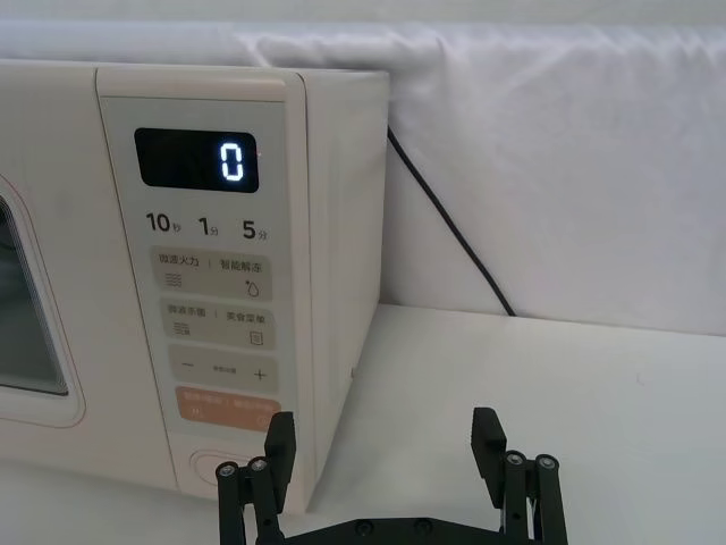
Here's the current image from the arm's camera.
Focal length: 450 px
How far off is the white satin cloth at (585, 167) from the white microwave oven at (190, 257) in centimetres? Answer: Roughly 37.7 cm.
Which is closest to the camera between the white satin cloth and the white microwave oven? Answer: The white microwave oven.
